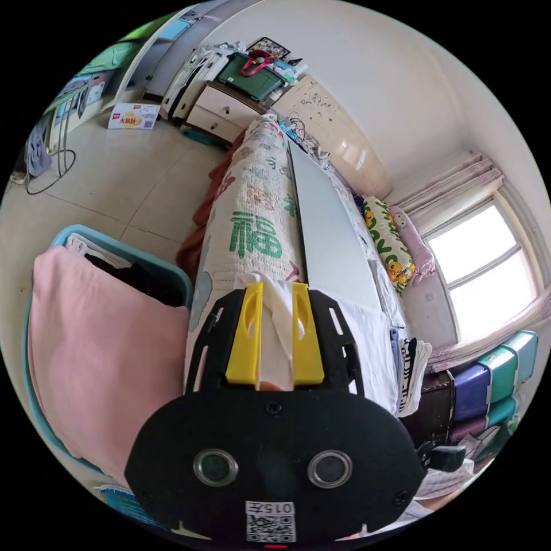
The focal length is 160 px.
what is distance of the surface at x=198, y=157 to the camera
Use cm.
100.8
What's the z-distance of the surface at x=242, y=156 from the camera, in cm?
48.9
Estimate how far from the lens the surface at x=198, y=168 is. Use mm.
970
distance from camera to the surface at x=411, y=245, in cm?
141.3
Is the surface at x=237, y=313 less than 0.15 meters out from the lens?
yes
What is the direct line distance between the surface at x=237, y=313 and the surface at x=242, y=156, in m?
0.634
